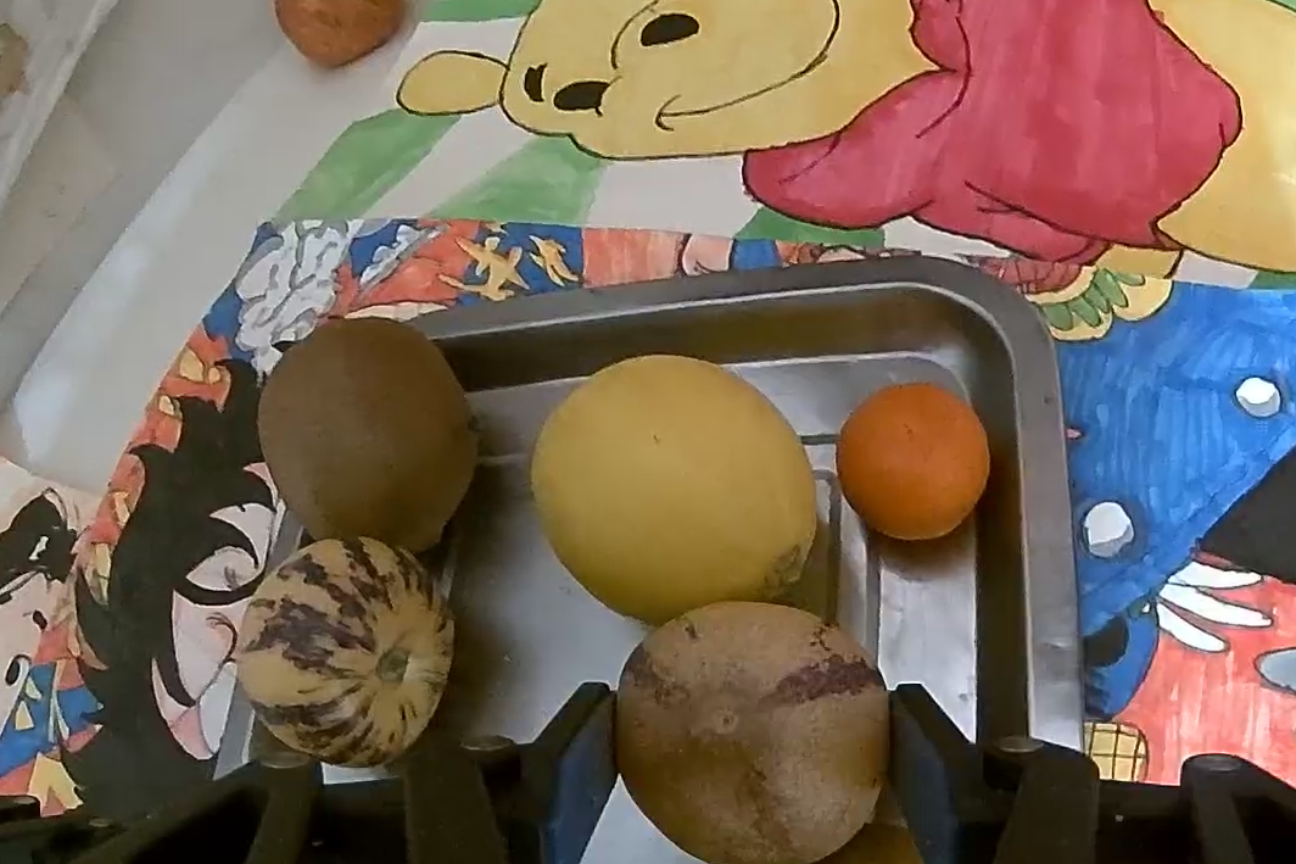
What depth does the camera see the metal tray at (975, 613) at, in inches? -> In camera coordinates, the metal tray at (975, 613) has a depth of 7.4 in.
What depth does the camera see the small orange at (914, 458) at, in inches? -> In camera coordinates, the small orange at (914, 458) has a depth of 7.2 in.
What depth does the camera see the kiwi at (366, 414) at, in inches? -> In camera coordinates, the kiwi at (366, 414) has a depth of 8.0 in.
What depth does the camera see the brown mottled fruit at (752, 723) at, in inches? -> In camera coordinates, the brown mottled fruit at (752, 723) has a depth of 4.9 in.
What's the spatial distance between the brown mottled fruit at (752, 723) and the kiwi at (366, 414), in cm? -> In the real scene, the brown mottled fruit at (752, 723) and the kiwi at (366, 414) are separated by 13.1 cm, point to point.
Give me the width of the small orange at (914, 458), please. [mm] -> Measured across, the small orange at (914, 458) comes to 31 mm.
